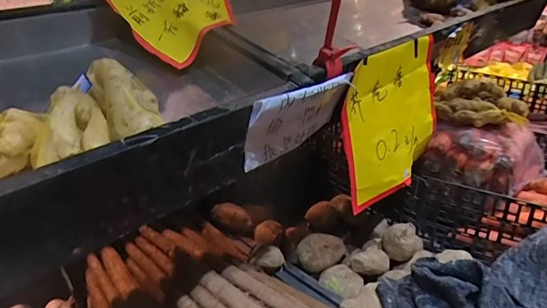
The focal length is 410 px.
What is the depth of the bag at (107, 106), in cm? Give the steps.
Edges: (30, 163), (163, 118)
True size ~ 15.7 cm
Size in the image = sqrt((163 - 30)**2 + (163 - 118)**2) = 140 px
Distance from the camera = focal length * true size / size in the image = 410 * 15.7 / 140 = 46.0 cm
